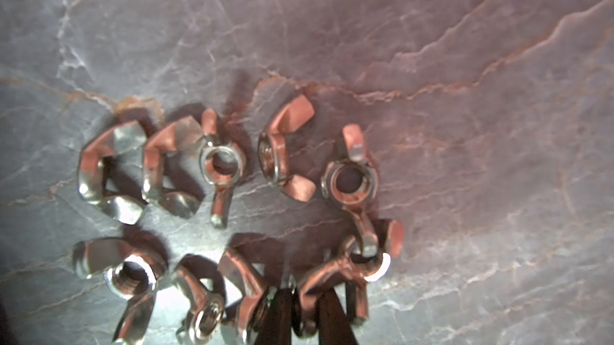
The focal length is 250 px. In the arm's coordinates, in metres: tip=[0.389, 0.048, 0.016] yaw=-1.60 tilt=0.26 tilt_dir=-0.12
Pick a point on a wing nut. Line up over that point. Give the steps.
Wing nut: pixel (321, 278)
Where the gripper would land: (304, 304)
Gap right in the picture ~ 0.006 m
Gap up in the picture ~ 0.013 m
Picture right, in the arm's axes = (cos(yaw), sin(yaw)) = (cos(-1.60), sin(-1.60)) = (-0.029, -1.000)
Picture up, in the arm's axes = (-sin(yaw), cos(yaw)) = (1.000, -0.029)
Move = gap right * picture right + gap up * picture up = 0.006 * (-0.029, -1.000) + 0.013 * (1.000, -0.029) = (0.013, -0.006) m
Goal = tip + move = (0.389, 0.048) + (0.013, -0.006) = (0.402, 0.042) m
Length of the move = sqrt(0.013**2 + (-0.006)**2) = 0.014 m
Lined up already (within 0.02 m)? 0.014 < 0.02, so yes
